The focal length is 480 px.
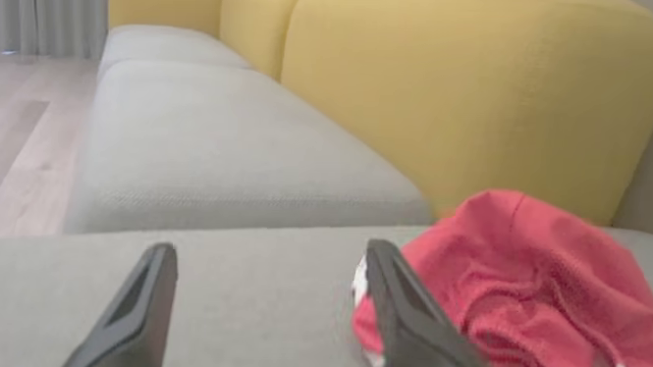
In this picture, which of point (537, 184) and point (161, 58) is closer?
point (537, 184)

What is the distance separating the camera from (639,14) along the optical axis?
2.572ft

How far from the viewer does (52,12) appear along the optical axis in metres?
3.272

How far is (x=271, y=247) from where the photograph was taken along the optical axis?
1.515 ft

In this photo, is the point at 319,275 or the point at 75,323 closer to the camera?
the point at 75,323

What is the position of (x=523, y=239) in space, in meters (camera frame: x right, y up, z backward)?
(0.125, -0.037, -0.322)

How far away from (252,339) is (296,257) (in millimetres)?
131

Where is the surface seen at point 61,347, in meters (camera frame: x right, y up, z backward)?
(-0.169, -0.106, -0.283)

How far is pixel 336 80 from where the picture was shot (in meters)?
1.288

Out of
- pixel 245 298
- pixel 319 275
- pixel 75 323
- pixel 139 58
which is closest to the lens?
pixel 75 323

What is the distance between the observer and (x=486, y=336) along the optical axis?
0.981 feet

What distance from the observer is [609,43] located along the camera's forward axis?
751 mm

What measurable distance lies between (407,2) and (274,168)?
1.665 ft

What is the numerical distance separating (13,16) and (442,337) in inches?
157.47

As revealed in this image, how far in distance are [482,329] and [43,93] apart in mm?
2582

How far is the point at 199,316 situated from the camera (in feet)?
1.110

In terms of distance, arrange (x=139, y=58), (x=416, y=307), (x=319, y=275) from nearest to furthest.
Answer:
1. (x=416, y=307)
2. (x=319, y=275)
3. (x=139, y=58)

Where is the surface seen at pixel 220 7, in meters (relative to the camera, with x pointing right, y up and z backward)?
(-0.607, 1.008, -2.759)

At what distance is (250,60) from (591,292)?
1.899 meters

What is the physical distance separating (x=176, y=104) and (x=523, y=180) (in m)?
0.661

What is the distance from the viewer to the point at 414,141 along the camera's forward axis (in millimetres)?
939

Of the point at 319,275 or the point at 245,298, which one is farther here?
the point at 319,275

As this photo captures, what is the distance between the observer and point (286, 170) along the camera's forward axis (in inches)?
29.80
